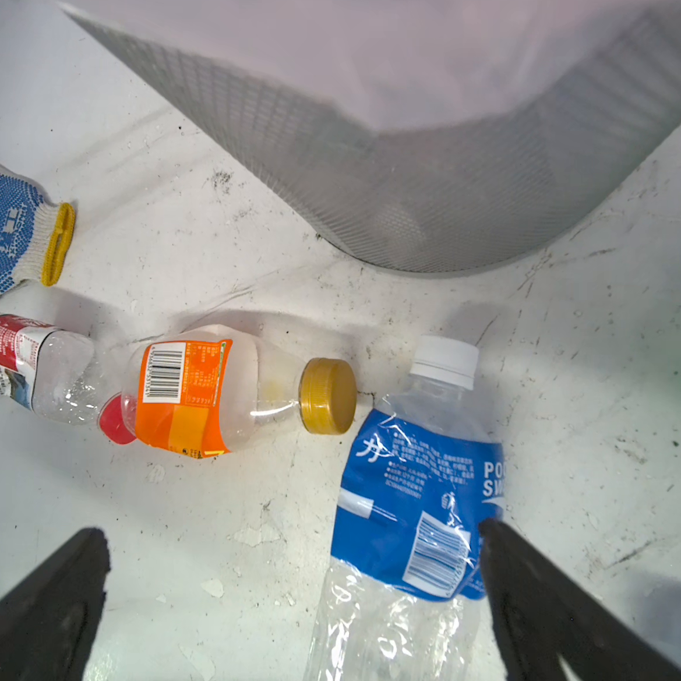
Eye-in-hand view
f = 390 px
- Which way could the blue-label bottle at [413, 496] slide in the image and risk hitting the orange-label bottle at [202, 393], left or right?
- left
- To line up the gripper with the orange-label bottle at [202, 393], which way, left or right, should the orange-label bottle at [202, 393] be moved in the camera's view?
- right
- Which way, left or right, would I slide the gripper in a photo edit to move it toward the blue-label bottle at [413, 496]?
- right
